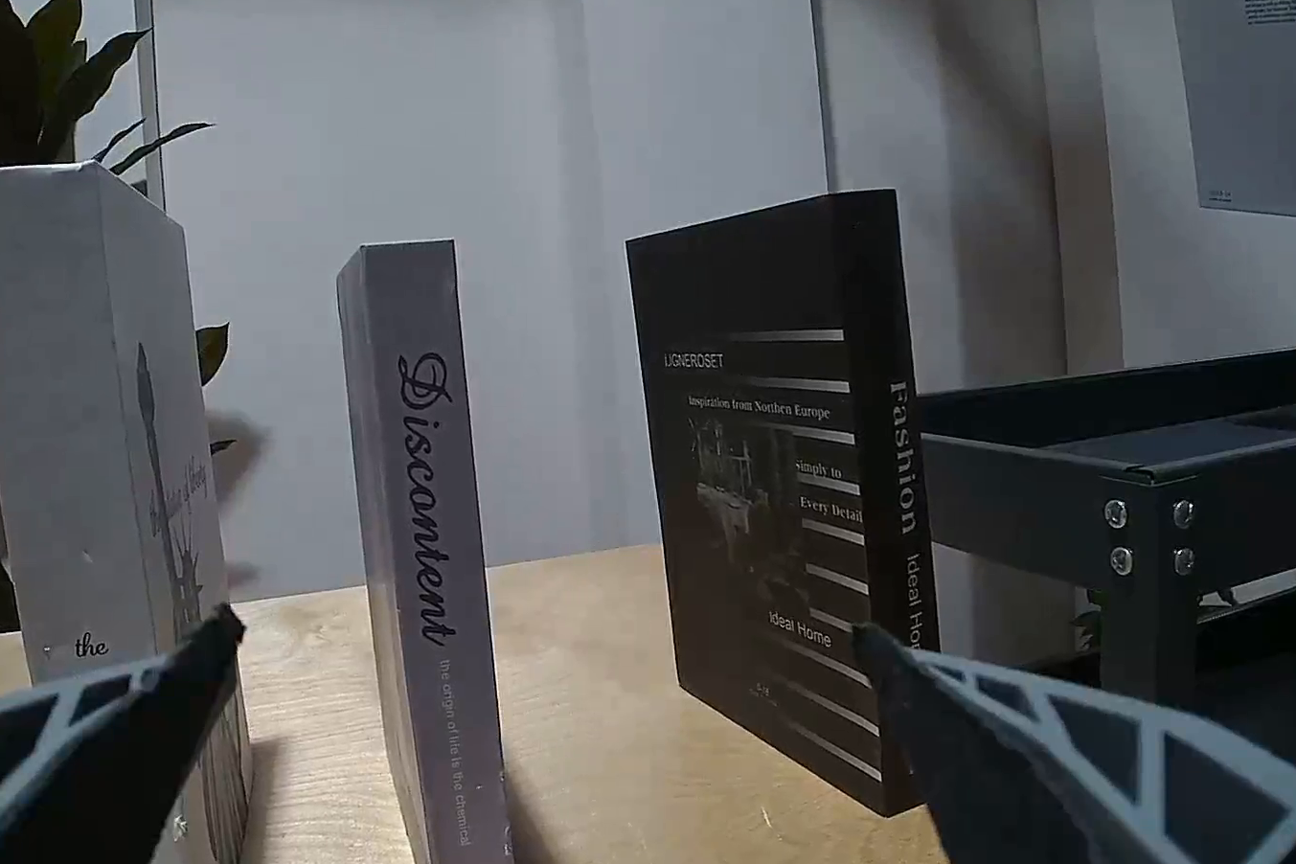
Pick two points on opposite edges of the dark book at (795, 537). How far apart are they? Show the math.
Real size ≈ 24.6 cm
Opposite edges: (759, 211), (822, 775)
Apparent size = √((822 - 759)² + (775 - 211)²) = 568 px
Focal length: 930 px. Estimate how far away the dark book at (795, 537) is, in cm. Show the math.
Distance from the camera = focal length · real size / apparent size = 930 · 24.6 / 568 = 40.3 cm
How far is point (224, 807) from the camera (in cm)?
35.9
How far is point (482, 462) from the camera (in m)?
1.888
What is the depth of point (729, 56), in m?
1.806
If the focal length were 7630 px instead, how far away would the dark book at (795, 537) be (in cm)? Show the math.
Distance from the camera = focal length · real size / apparent size = 7630 · 24.6 / 568 = 330.5 cm
